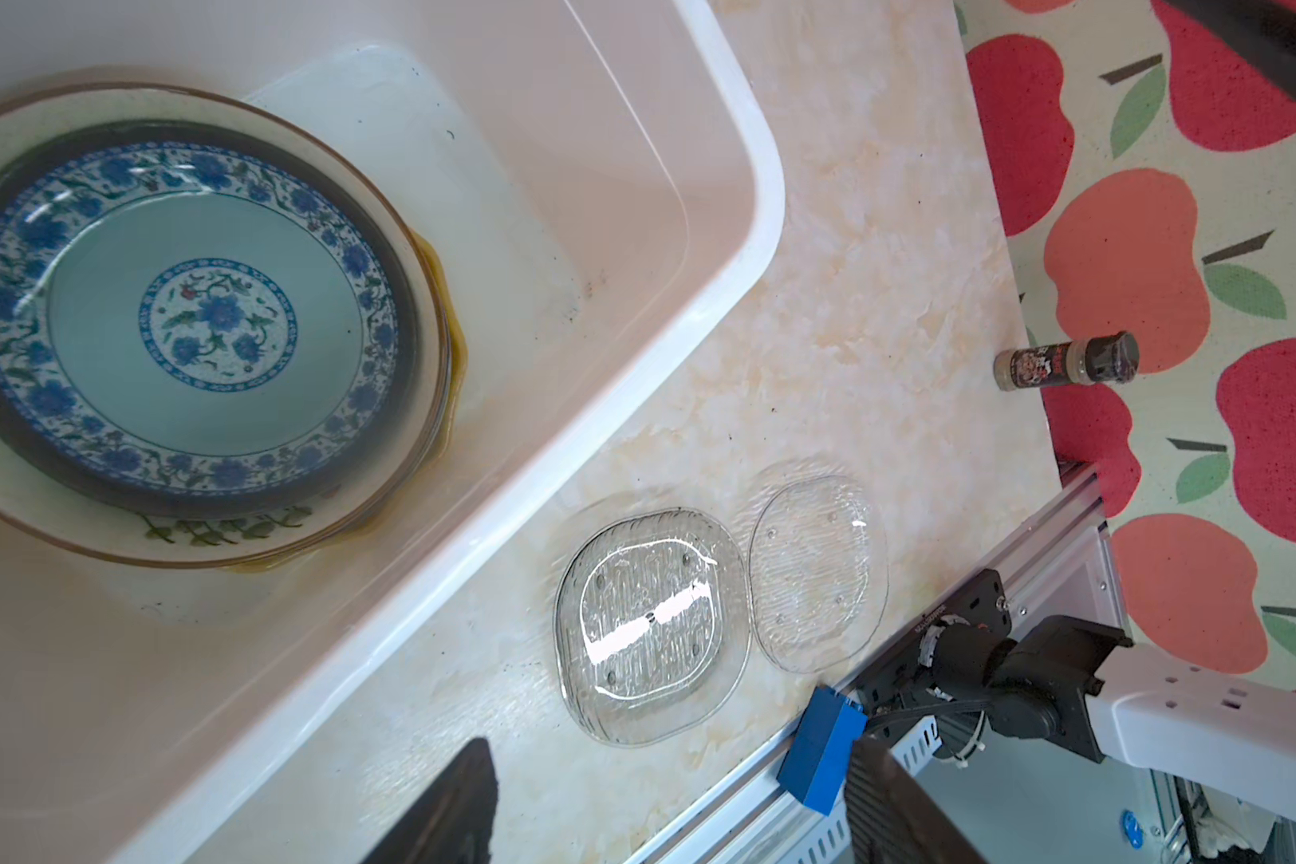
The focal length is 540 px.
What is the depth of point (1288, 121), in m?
0.415
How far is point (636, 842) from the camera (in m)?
0.377
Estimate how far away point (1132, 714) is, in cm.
34.6
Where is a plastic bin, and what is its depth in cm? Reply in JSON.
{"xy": [449, 84], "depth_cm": 31.7}
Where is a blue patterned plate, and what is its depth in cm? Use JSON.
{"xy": [178, 304], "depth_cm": 22.5}
